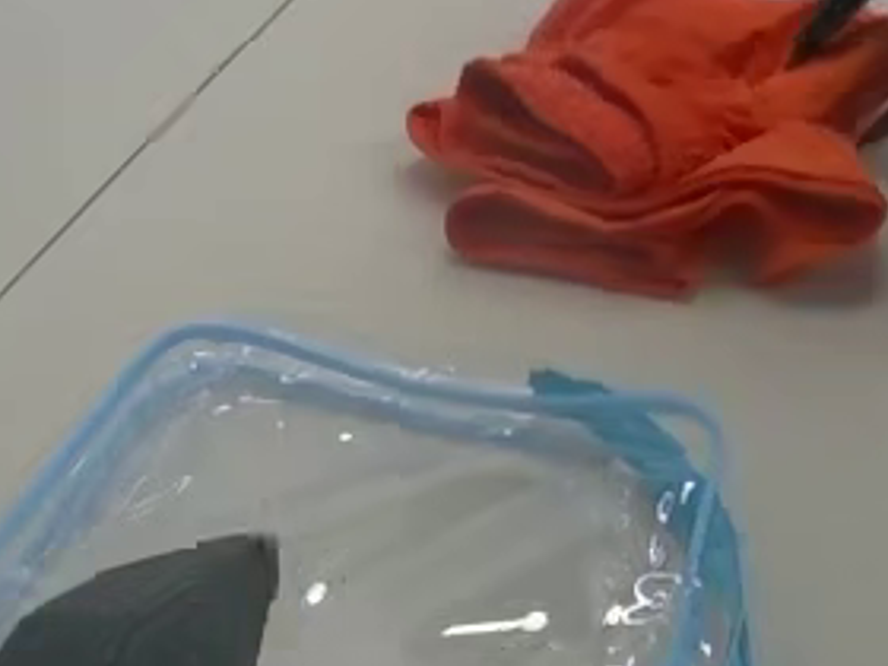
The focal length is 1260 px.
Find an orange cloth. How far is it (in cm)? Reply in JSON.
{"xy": [648, 147], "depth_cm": 46.1}
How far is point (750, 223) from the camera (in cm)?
45.2
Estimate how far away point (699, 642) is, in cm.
32.1
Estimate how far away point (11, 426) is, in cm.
38.1
